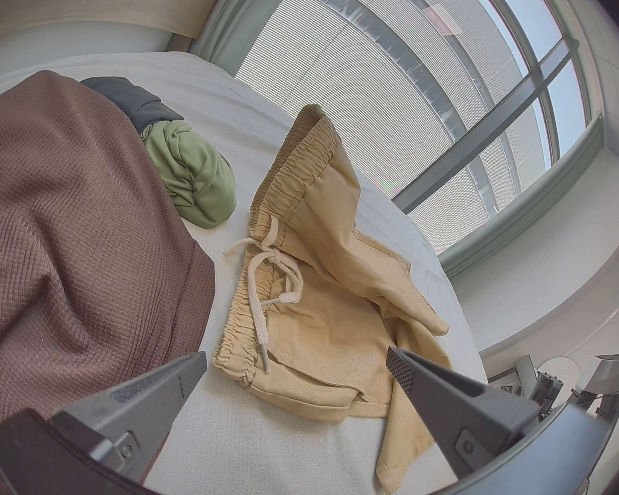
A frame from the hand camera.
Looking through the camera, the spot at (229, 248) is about 17.0 cm away.
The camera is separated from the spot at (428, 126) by 105.7 cm.
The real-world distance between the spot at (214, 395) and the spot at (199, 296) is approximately 7.1 cm.
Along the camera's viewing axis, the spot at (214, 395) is 9.9 cm out.
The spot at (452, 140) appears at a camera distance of 111.0 cm.
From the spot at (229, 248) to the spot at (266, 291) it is 5.3 cm.
